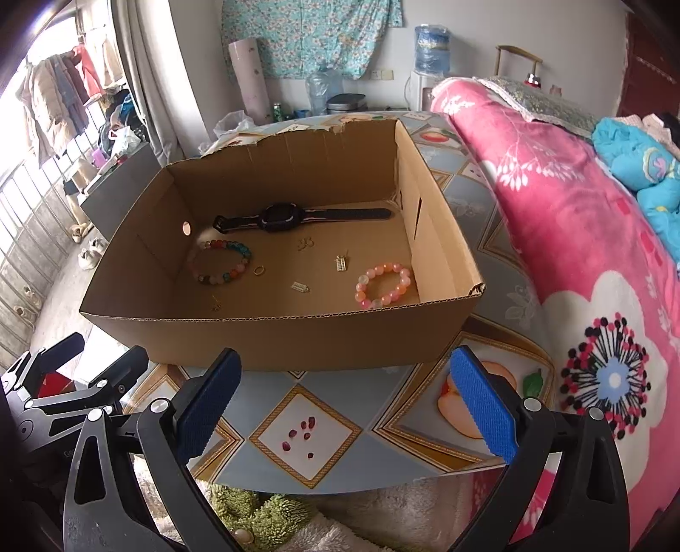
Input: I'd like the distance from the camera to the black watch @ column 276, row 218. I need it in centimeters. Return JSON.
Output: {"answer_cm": 31.8}
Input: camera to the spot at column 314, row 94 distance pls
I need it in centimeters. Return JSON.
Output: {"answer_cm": 160.4}
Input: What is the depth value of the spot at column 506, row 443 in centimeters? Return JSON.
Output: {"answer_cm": 5.5}
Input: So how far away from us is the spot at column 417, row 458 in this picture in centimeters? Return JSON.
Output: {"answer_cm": 16.8}
